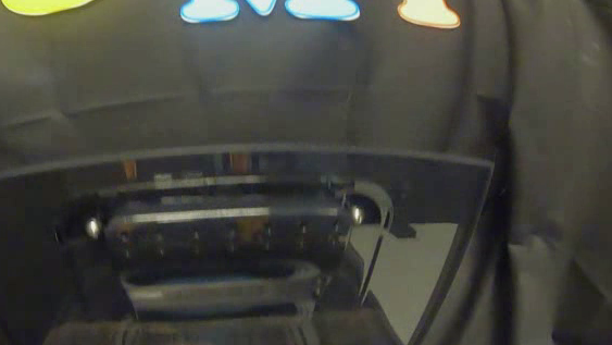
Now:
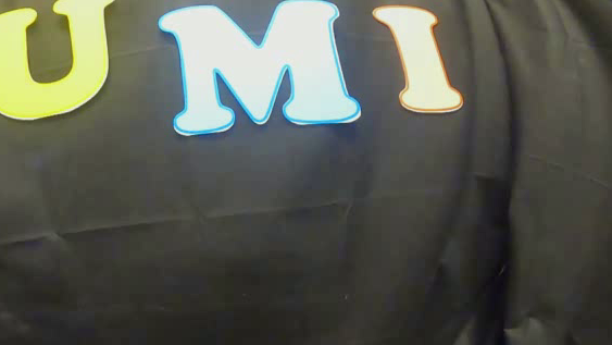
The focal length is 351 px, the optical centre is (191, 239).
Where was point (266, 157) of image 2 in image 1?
[269, 44]
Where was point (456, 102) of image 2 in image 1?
[453, 21]
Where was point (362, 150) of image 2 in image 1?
[362, 47]
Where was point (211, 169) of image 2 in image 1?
[215, 53]
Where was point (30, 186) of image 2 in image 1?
[39, 73]
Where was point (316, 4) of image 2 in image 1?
out of view
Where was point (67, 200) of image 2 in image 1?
[74, 83]
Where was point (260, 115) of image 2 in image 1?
[263, 8]
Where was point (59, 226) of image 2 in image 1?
[64, 109]
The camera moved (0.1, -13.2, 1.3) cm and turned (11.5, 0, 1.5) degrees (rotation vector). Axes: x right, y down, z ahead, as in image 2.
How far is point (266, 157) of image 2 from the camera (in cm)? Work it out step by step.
Same point in image 1: (269, 44)
Lens distortion: too large to triangulate
Depth by eye ≈ 58.8 cm
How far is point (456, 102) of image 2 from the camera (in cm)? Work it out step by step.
Same point in image 1: (453, 21)
Lens distortion: too large to triangulate
Depth by eye ≈ 50.6 cm
